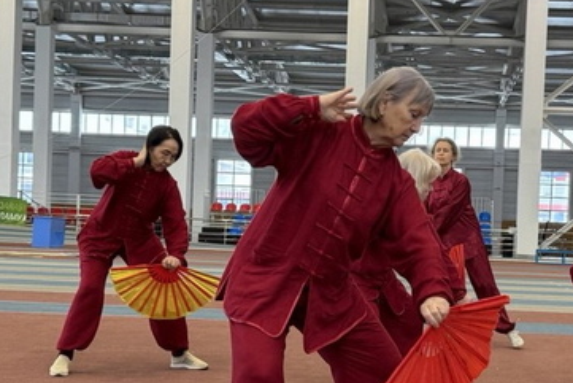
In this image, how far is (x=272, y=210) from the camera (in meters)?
3.84

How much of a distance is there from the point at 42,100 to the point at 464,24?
14646 mm

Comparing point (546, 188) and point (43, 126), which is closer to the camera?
point (43, 126)

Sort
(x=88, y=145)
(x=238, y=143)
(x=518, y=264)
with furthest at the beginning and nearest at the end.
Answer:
1. (x=88, y=145)
2. (x=518, y=264)
3. (x=238, y=143)

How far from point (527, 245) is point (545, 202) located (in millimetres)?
27139

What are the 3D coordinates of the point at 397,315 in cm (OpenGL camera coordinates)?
(61, -68, -542)

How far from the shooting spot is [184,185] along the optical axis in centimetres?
2783

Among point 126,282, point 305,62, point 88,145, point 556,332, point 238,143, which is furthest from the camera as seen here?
point 88,145

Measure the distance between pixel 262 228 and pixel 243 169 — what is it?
51.9m

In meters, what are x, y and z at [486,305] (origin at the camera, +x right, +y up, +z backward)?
(0.81, -0.46, -3.95)

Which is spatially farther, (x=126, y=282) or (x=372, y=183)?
(x=126, y=282)

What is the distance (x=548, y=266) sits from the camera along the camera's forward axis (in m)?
24.9

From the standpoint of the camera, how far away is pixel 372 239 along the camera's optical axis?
4.03m

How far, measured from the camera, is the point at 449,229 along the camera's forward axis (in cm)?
829

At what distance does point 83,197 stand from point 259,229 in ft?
163

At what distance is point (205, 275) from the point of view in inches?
289

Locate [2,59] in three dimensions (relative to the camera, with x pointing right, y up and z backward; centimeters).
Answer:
(-795, 368, -2893)

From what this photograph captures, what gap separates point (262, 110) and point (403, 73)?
0.55 meters

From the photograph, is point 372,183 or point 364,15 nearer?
point 372,183

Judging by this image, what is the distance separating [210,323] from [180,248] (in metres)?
3.51

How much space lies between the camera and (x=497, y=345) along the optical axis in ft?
30.0

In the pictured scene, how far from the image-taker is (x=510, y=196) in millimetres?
54192

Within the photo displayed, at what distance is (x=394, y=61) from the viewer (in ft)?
135
